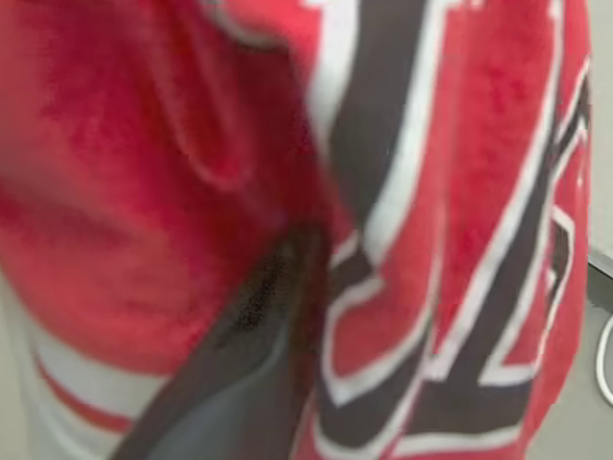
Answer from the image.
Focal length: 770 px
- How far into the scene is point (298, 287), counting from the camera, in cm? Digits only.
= 9.3
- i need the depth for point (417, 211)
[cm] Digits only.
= 8.1
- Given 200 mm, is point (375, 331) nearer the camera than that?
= yes
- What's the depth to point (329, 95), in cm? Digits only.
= 7.7
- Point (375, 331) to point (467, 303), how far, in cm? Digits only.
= 1.4
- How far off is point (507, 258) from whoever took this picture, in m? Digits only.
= 0.092
